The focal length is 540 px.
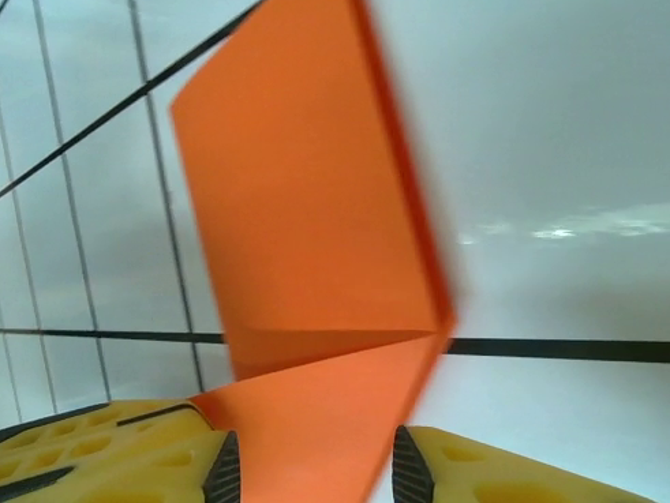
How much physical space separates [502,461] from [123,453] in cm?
9.7

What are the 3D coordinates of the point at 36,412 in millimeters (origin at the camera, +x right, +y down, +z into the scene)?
(-225, 121, 389)

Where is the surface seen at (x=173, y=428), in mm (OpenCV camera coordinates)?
(-43, 48, 142)

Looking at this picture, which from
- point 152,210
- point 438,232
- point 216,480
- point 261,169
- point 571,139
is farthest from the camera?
point 152,210

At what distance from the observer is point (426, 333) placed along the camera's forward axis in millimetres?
130

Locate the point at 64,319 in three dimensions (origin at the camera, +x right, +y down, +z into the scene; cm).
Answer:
(-16.2, 4.1, 31.4)

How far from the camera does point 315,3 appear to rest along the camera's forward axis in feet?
0.47

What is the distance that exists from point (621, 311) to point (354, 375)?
68 mm

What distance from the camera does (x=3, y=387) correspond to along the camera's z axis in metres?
0.45

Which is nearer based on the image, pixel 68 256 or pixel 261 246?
pixel 261 246

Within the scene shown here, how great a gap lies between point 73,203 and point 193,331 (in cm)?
12.0

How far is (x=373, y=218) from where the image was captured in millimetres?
138

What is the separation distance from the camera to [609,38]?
3.83 inches

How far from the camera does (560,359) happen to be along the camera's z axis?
111 millimetres

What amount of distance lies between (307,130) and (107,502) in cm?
10.7

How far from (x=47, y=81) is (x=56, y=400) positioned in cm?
20.5

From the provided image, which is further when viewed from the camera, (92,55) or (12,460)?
(92,55)

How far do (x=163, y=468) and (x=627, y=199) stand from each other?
0.294 ft

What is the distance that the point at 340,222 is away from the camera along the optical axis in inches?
5.75

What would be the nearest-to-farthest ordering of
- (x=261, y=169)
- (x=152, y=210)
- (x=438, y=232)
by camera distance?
(x=438, y=232)
(x=261, y=169)
(x=152, y=210)

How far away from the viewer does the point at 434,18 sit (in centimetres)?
12.0

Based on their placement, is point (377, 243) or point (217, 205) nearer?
point (377, 243)

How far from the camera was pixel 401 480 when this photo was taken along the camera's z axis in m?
0.09
